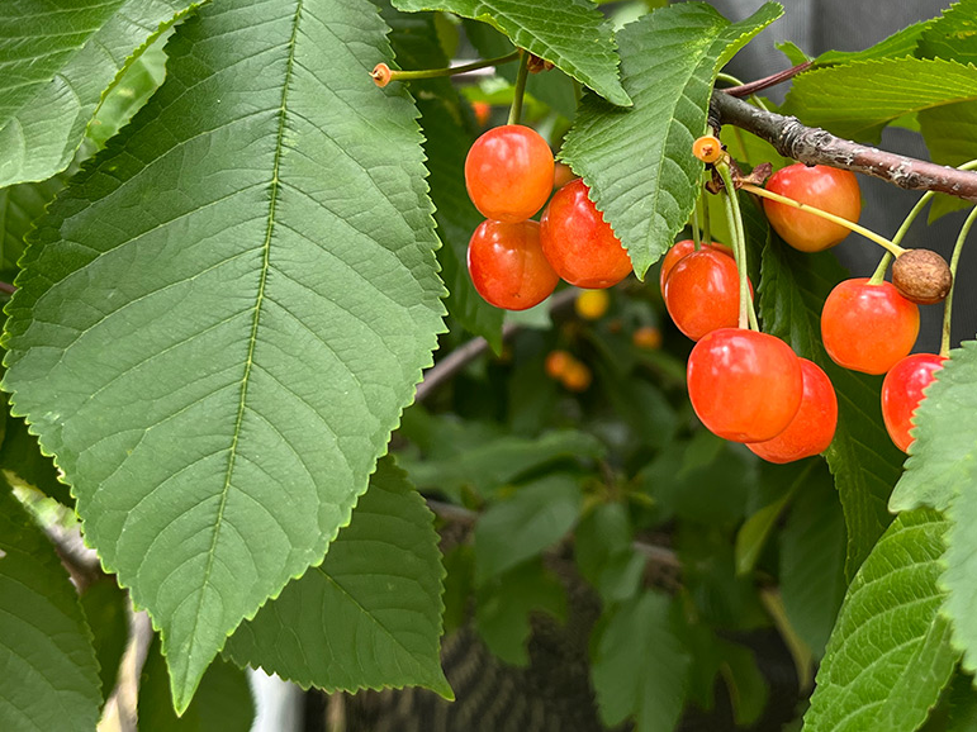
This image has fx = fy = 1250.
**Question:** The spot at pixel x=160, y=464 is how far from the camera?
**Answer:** 0.225 m.

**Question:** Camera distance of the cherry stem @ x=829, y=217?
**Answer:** 0.261 m.

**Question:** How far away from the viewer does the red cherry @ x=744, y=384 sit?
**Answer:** 0.237 m.

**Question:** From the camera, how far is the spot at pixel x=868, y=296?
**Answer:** 0.255 m.

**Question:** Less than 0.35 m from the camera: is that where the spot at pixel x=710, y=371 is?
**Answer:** Yes.

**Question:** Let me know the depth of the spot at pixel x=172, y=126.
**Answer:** 0.254 m.

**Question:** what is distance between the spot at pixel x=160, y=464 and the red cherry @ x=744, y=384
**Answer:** 0.107 m.

